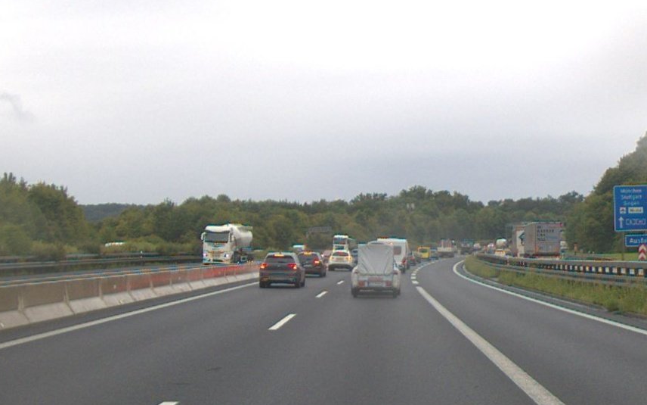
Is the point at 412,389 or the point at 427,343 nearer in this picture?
the point at 412,389

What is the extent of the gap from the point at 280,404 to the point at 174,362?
17.2 ft

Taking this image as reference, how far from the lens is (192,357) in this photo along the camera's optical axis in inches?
706

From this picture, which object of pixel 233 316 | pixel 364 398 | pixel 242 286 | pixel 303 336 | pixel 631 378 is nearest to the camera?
pixel 364 398

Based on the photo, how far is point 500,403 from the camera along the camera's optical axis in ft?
41.4

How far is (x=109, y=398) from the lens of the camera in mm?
12800

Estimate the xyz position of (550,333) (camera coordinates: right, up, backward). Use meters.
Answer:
(4.49, -2.46, -23.87)

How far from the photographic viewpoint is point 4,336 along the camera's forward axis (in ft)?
73.9

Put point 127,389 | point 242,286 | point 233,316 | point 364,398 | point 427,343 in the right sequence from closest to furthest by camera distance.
point 364,398 → point 127,389 → point 427,343 → point 233,316 → point 242,286

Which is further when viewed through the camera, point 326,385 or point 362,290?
point 362,290

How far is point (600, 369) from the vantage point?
53.5 feet

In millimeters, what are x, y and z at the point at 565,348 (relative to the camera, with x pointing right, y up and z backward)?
(4042, -2311, -20057)

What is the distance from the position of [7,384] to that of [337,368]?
14.1ft

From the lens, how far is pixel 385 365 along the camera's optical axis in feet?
53.9

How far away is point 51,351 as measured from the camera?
1887cm

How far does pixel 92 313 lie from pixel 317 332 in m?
8.09

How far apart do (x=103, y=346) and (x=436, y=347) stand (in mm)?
5409

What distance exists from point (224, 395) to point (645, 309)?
779 inches

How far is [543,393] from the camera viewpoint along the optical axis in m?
13.4

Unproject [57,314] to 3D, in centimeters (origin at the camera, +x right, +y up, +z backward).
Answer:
(-571, -230, -2674)

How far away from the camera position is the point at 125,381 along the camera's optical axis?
15.0 metres

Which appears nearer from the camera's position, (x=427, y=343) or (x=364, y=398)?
(x=364, y=398)

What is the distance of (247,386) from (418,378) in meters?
2.15
